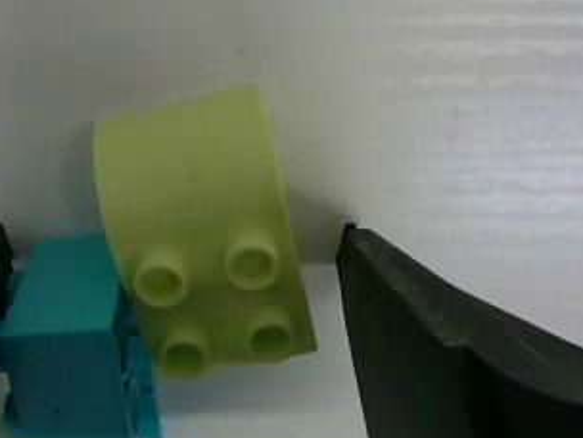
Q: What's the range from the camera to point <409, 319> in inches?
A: about 4.1 inches
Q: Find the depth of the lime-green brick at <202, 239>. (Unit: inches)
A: about 4.8 inches
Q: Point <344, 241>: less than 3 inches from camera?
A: nope
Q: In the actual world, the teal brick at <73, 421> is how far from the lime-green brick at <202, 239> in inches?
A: about 1.5 inches
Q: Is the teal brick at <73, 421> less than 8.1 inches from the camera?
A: yep
